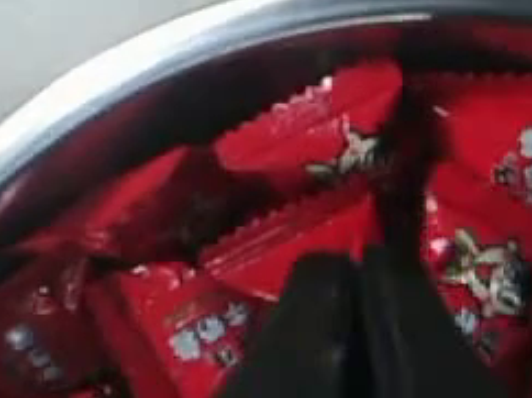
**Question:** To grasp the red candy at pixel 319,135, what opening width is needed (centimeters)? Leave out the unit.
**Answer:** 1.4

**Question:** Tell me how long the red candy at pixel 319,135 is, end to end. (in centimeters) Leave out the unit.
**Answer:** 2.8

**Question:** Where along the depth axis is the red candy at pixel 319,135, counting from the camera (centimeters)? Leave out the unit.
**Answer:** 16.5

